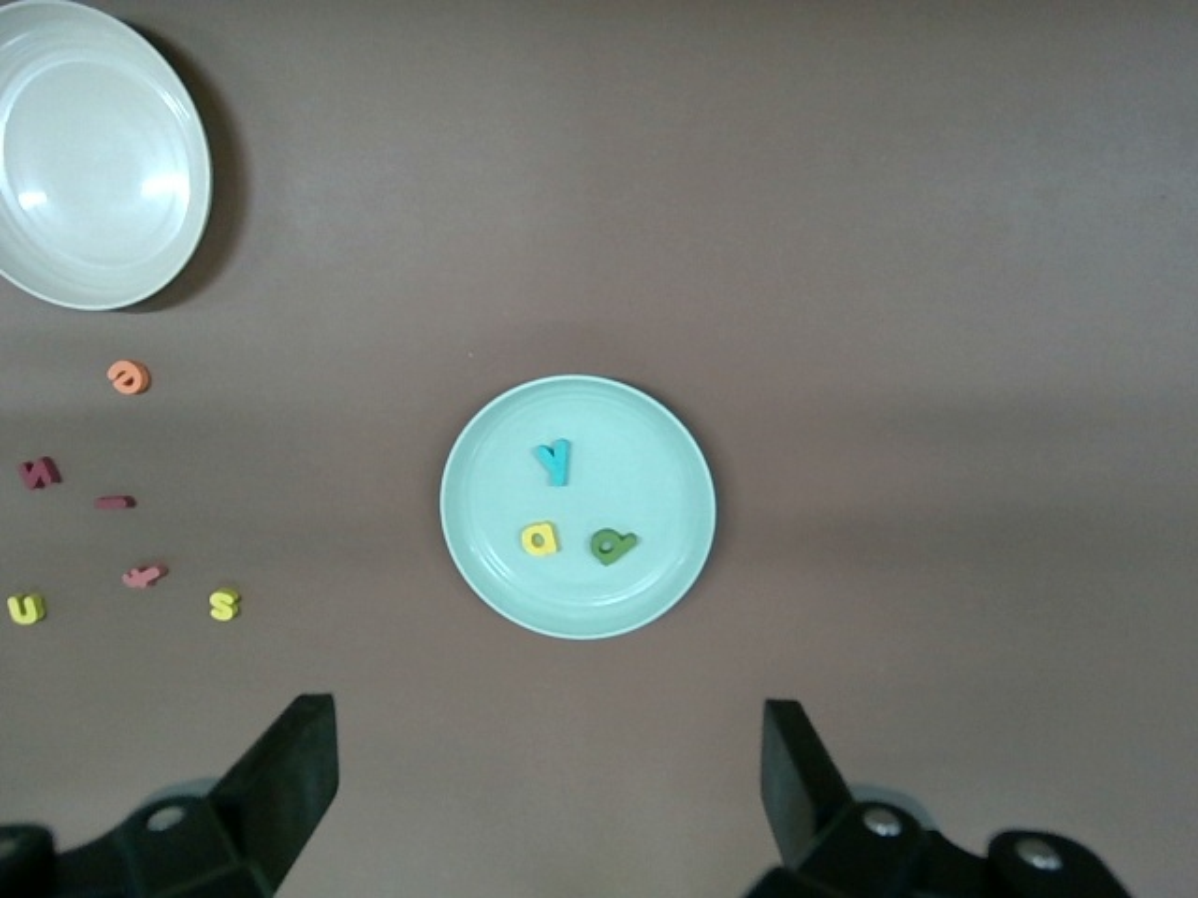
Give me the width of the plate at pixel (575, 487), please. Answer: ~19.8 cm
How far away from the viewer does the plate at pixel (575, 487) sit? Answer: ~53.9 cm
